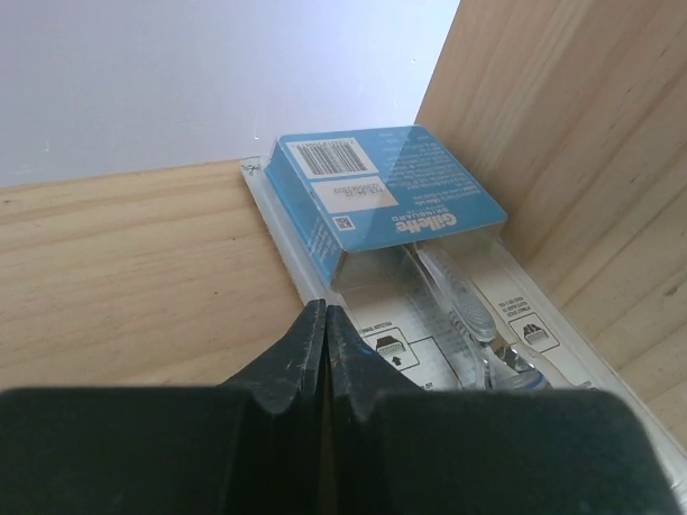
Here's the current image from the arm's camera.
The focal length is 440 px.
When the surface at (113, 334) and the surface at (626, 384) are compared by distance to the camera, the closer is the surface at (113, 334).
When the surface at (340, 103) and the surface at (638, 112) are compared by distance to the camera, the closer is the surface at (638, 112).
When the surface at (613, 469) and the surface at (78, 145) are compared by distance to the camera, the closer is the surface at (613, 469).
In this image, the depth of the surface at (181, 358) is roughly 13.8 cm.
